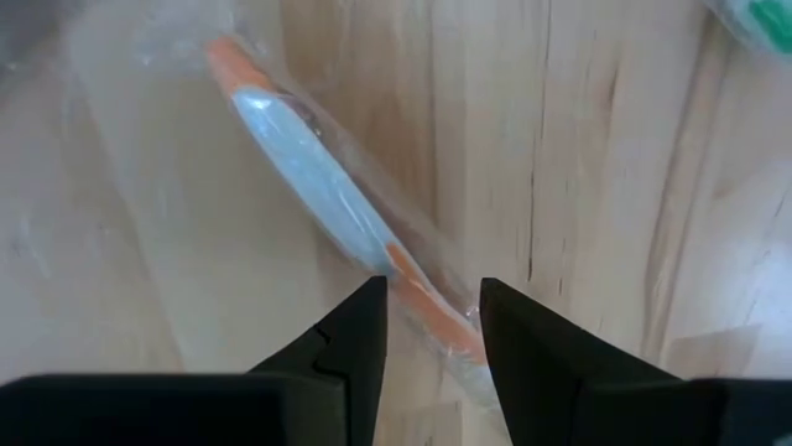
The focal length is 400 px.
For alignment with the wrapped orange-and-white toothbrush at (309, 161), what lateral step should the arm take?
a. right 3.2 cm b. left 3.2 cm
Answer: b. left 3.2 cm
